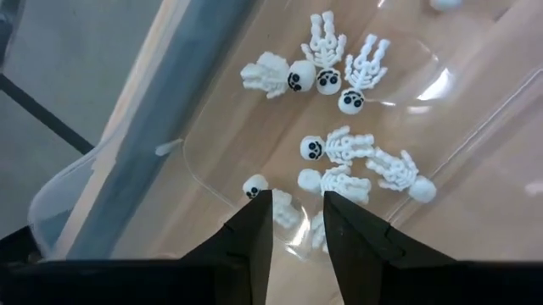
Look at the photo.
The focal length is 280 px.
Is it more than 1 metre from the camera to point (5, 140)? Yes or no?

yes

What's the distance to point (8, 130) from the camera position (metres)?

1.350 metres

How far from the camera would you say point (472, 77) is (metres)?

0.124 metres

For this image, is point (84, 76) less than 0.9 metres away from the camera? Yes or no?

no

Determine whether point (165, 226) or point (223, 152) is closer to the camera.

point (223, 152)

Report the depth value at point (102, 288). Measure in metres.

0.036 metres

